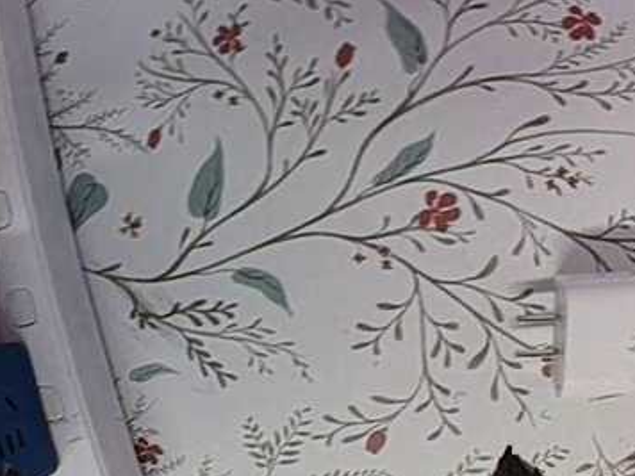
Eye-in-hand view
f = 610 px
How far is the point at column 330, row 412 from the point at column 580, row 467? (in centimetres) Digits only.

10.6

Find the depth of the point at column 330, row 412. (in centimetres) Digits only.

23.8

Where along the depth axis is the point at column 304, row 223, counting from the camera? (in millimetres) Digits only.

233

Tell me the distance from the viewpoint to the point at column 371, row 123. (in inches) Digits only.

8.9

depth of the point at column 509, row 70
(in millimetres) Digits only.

214

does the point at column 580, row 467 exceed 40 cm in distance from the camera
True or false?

False.

